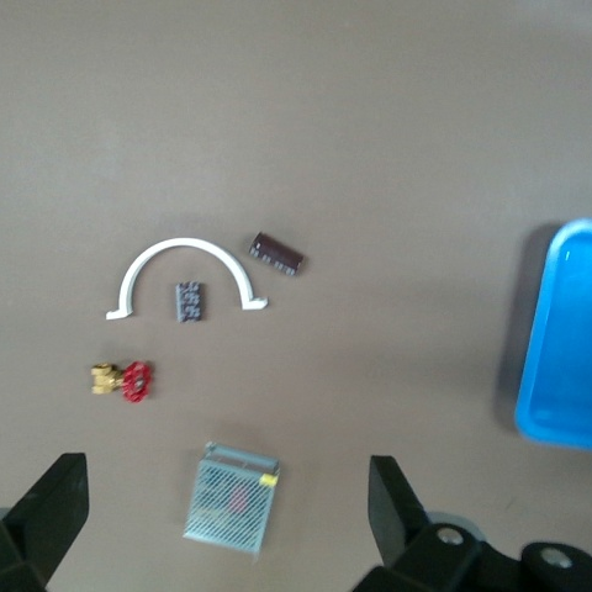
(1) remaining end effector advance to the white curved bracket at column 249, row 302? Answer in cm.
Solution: 41.9 centimetres
